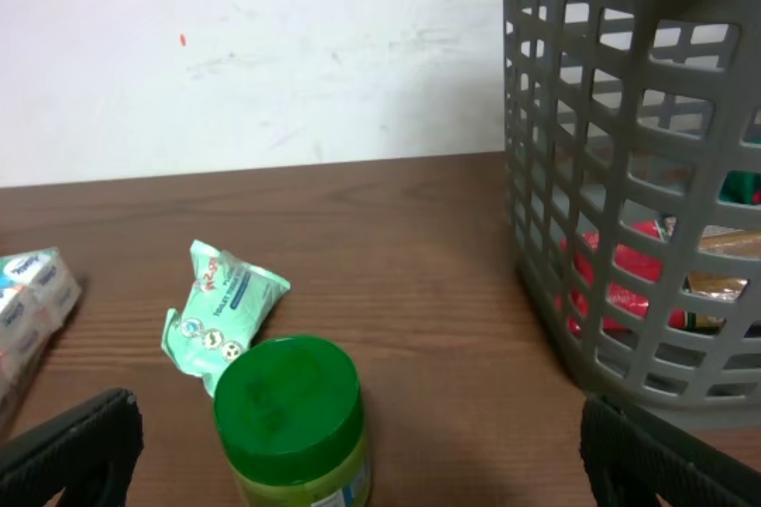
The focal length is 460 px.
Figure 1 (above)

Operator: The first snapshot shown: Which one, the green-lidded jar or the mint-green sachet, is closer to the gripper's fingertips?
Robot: the green-lidded jar
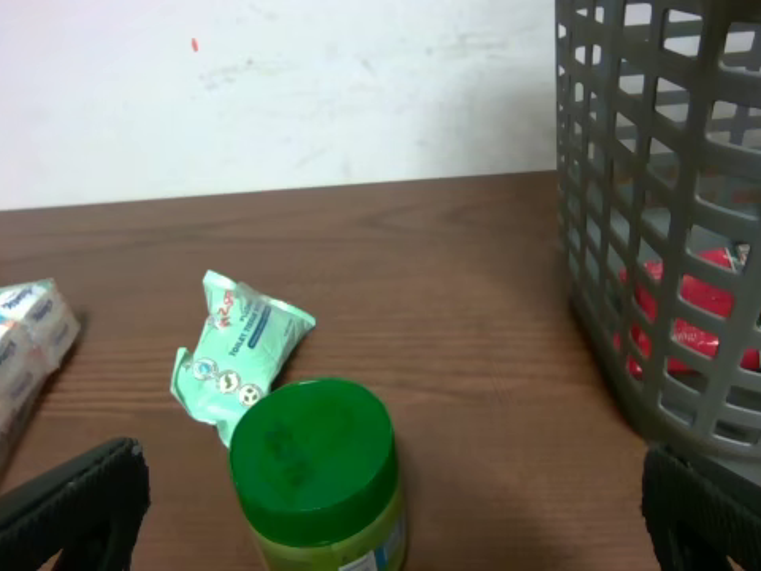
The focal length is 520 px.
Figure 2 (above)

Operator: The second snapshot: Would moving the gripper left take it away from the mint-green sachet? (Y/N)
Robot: N
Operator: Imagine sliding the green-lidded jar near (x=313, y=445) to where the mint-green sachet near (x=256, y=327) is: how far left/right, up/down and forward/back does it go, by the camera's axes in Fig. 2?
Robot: 5.8 cm to the left, then 3.6 cm up, then 13.4 cm forward
